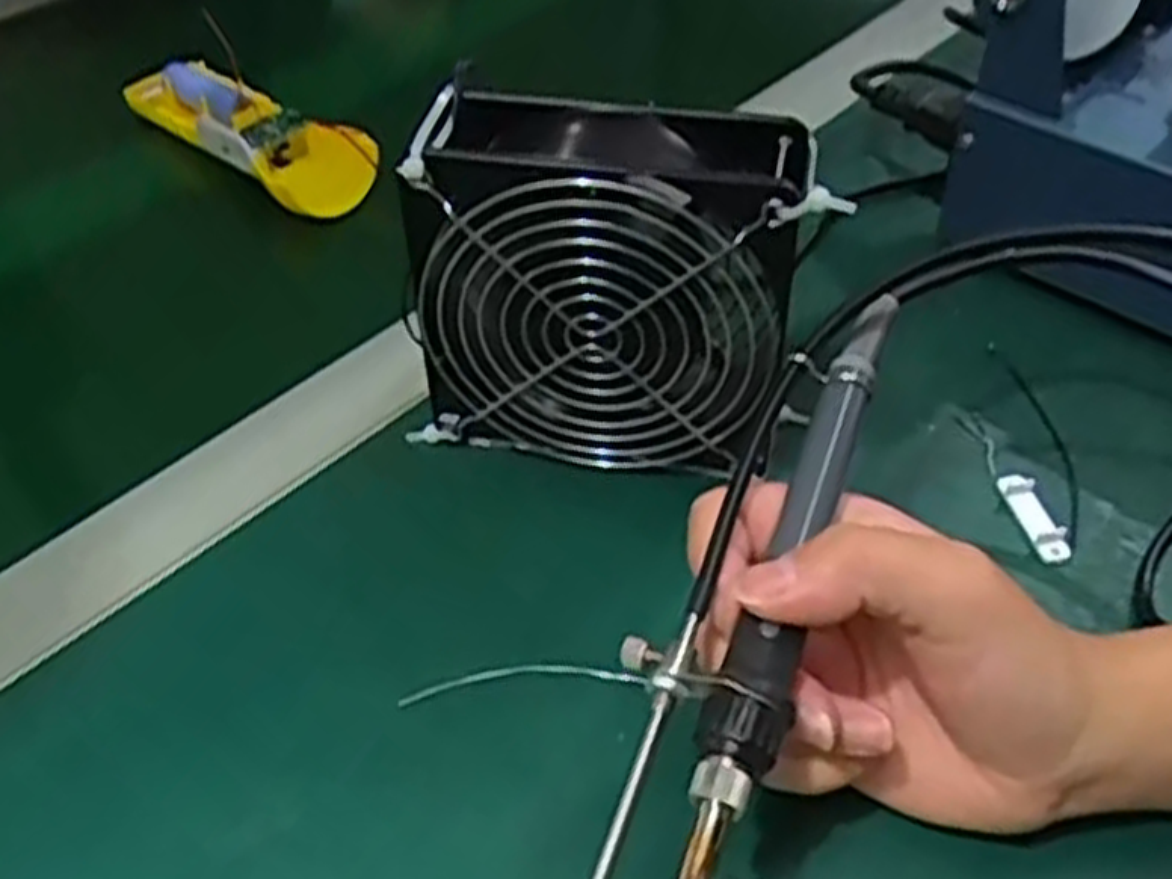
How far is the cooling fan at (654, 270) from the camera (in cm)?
38.9
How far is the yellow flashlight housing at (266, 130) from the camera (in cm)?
56.4
